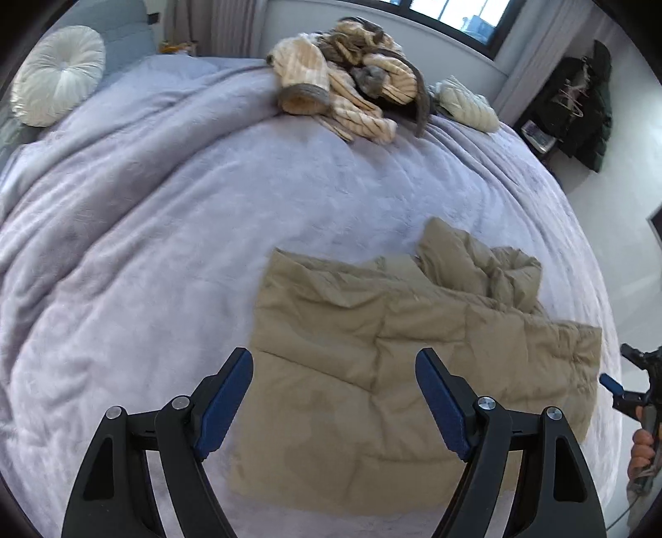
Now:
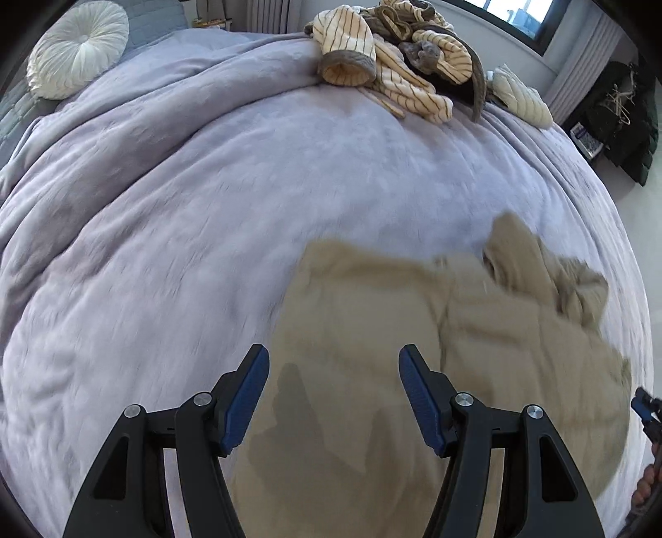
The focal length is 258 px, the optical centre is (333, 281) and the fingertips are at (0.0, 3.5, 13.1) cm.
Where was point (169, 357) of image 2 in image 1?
[179, 353]
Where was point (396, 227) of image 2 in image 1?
[346, 237]
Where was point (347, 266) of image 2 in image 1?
[303, 274]
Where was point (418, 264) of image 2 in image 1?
[358, 267]
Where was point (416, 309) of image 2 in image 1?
[358, 306]
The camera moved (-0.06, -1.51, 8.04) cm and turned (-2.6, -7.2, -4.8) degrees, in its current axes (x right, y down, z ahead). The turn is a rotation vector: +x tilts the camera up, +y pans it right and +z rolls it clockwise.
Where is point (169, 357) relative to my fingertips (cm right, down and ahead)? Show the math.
In image 1: (179, 353)
Lens distortion: large, but it has little effect on this depth
Without the rotation = (179, 353) rotated by (2.6, 7.2, 4.8) degrees = (217, 326)
Parallax in x = 217 - 169 = 48 px
Pixels from centre = 217 - 333 = -116 px
Depth = (focal length * move right - pixels from centre * move ahead) / parallax = (258 * (-0.06) - (-116) * 8.04) / 48 = (-15.48 - (-932.64)) / 48 = 917.16 / 48 = 19.1 cm
Right of the camera ~ -14.8 cm
Down from the camera ~ 6.9 cm
Offset = (right, down, depth) - fingertips = (-14.8, 6.9, 19.1) - (0.0, 3.5, 13.1) = (-14.8, 3.4, 6.0) cm
Would closing now pinch that exact spot? no
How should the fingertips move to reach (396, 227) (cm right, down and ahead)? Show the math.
In image 1: (346, 237)
Lens distortion: too large to triangulate
Estimated depth ~ 27.1 cm
Right of the camera ~ 7.0 cm
Down from the camera ~ -5.9 cm
Offset = (right, down, depth) - fingertips = (7.0, -5.9, 27.1) - (0.0, 3.5, 13.1) = (7.0, -9.4, 14.0) cm
Would closing now pinch that exact spot? no
